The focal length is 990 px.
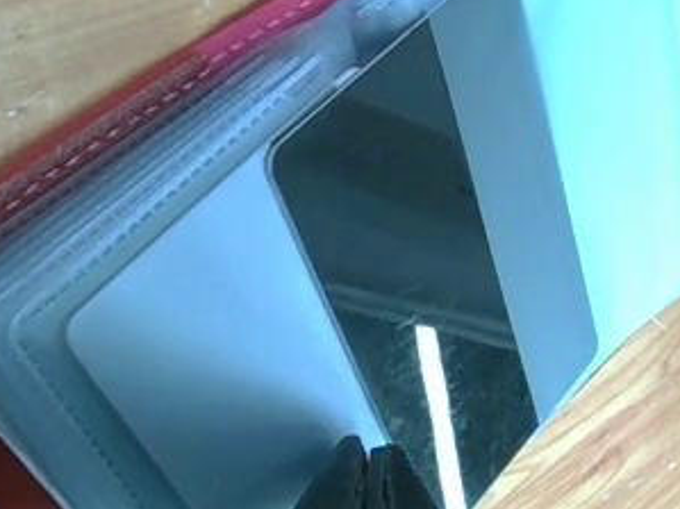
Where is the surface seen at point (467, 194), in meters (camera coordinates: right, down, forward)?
(0.020, -0.009, 0.153)

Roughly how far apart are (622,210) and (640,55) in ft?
0.092

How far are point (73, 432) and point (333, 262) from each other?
0.138 ft

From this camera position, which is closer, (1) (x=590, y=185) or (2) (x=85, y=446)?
(2) (x=85, y=446)

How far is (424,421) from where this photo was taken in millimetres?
159

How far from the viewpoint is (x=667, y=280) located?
7.89 inches

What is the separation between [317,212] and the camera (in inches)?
5.26

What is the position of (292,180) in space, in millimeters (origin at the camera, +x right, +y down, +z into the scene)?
(-6, -9, 130)

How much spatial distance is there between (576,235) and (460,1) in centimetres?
5.2

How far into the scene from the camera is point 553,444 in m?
0.214

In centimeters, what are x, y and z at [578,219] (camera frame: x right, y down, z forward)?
(4.2, -0.6, 17.4)

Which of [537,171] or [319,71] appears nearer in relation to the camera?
[319,71]

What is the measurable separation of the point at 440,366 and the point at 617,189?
5.0cm

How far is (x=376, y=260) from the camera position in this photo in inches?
5.65

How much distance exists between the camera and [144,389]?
0.121 meters

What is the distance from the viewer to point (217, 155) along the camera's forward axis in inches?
4.83

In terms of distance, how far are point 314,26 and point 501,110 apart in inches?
1.36

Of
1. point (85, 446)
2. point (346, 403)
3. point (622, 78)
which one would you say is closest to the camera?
point (85, 446)

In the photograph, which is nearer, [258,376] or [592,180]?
[258,376]

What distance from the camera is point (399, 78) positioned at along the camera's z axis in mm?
139

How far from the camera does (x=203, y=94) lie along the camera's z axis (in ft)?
0.422

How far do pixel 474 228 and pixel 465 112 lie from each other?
19mm

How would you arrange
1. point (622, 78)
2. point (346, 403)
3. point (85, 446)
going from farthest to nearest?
point (622, 78) > point (346, 403) > point (85, 446)
